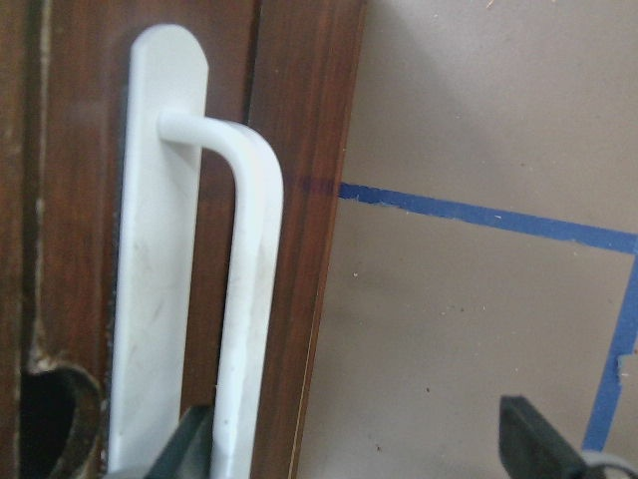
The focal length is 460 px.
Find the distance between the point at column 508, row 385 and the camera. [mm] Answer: about 252 millimetres
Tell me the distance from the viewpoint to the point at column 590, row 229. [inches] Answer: about 9.0 inches
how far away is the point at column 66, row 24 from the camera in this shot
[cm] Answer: about 9.1 centimetres
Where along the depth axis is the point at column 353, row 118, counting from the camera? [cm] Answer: about 26.6 centimetres
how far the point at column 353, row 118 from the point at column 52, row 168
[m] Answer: about 0.195 metres
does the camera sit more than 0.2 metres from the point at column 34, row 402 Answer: no
